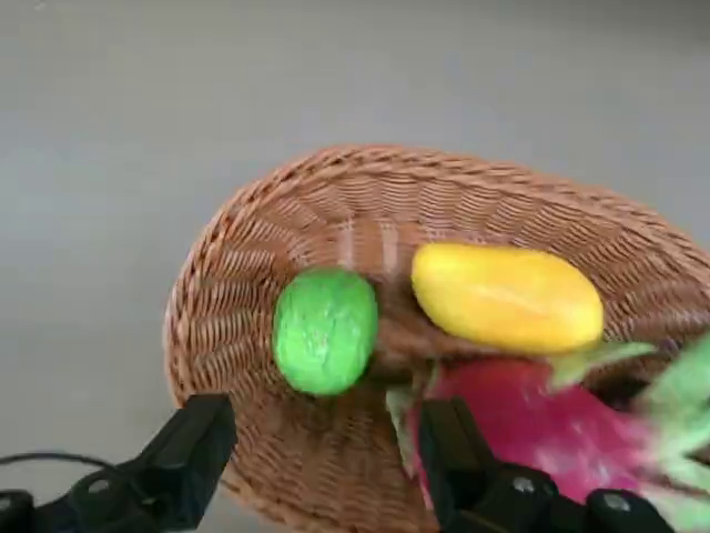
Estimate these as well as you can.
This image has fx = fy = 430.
Query: Between the pink dragon fruit seen at (x=554, y=429) and the yellow mango seen at (x=507, y=299), which is nearer the lens?
Result: the pink dragon fruit
Query: Checking: how far is the wicker basket seen at (x=377, y=162) from my camera right now, in centimetres?
Result: 24.2 cm
Query: Work out how far the surface at (x=89, y=224) is from the camera's viewpoint. Use centimetres.
Result: 31.7 cm
Query: How far away does the green apple seen at (x=325, y=332) sit from the point where this was shot, in centimetres?
Result: 23.8 cm
Query: The yellow mango seen at (x=507, y=299) to the wicker basket seen at (x=377, y=162), how far, in centimetres?
Result: 10.8 cm
Query: Work out how far the surface at (x=686, y=506) is from the camera's viewpoint. Use centimetres.
Result: 19.6 cm
Query: Let me know the depth of the surface at (x=56, y=480). Use centimetres.
Result: 32.6 cm
Query: How far from the pink dragon fruit seen at (x=554, y=429) is the green apple seen at (x=325, y=332), in centimetres?
Result: 12.5 cm
